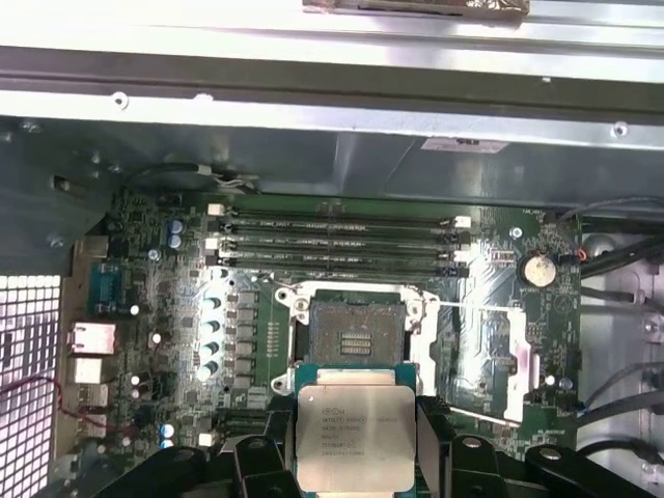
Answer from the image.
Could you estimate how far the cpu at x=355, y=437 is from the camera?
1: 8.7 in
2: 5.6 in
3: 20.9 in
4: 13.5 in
2
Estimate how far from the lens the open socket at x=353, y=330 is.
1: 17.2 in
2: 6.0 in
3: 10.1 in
3
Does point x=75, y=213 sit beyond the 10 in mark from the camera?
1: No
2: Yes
1
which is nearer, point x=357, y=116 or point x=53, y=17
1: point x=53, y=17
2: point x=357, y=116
2
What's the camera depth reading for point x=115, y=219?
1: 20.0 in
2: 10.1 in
2
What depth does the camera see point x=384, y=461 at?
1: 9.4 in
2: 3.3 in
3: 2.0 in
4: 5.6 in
4
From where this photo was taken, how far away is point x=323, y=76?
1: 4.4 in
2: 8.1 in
1
